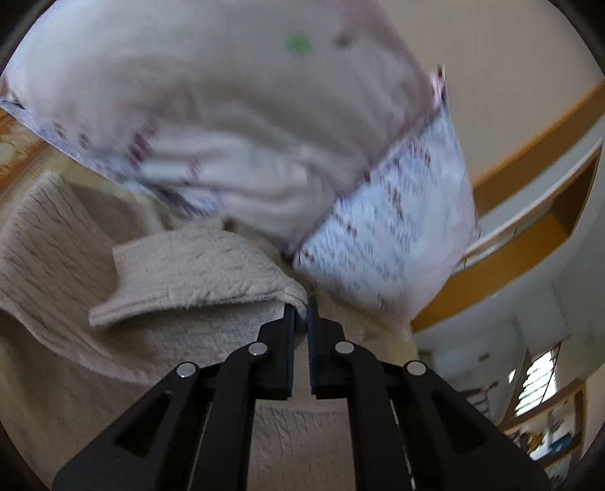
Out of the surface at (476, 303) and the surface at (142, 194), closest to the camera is the surface at (142, 194).
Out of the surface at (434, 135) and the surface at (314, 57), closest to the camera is the surface at (314, 57).
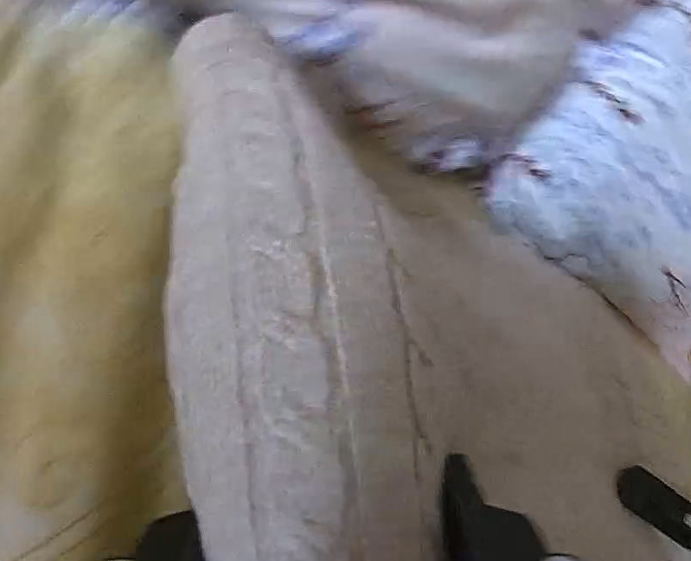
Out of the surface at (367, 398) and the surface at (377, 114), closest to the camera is the surface at (367, 398).
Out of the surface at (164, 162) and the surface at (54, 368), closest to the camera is the surface at (54, 368).
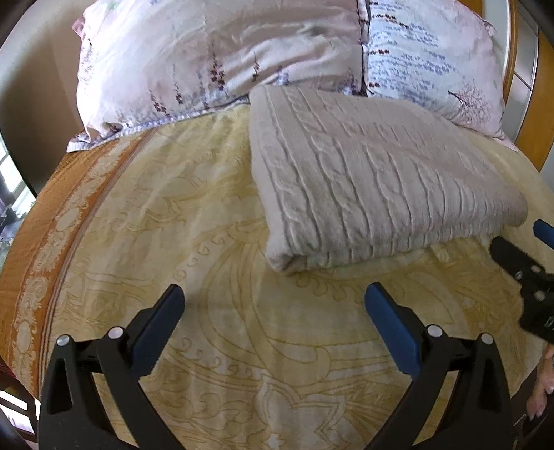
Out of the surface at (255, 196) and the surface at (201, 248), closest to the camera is the surface at (201, 248).
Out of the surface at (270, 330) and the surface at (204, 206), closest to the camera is the surface at (270, 330).
